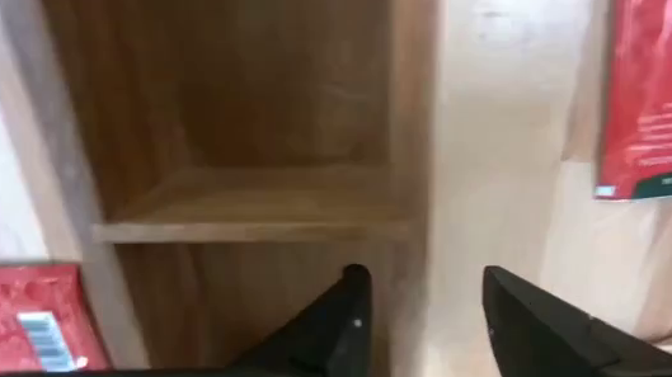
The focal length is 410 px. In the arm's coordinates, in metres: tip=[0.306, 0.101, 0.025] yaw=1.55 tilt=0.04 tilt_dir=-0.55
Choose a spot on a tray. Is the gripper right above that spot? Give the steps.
Tray: at (222, 94)
Spot straight below the gripper: (422, 225)
Gap right in the image ≈ -0.061 m
Gap up in the image ≈ 0.044 m
Image right, in the arm's axes = (cos(yaw), sin(yaw)) = (cos(1.55), sin(1.55)) = (0.021, 1.000)
Image up, in the arm's axes = (-sin(yaw), cos(yaw)) = (-1.000, 0.021)
Move = gap right × image right + gap up × image up = -0.061 × (0.021, 1.000) + 0.044 × (-1.000, 0.021) = (-0.045, -0.060) m
Goal = tip + move = (0.306, 0.101) + (-0.045, -0.060) = (0.261, 0.041) m
Distance to move = √((-0.045)² + (-0.060)²) = 0.075 m
Lined up (within 0.02 m)? 0.075 ≥ 0.02, so no
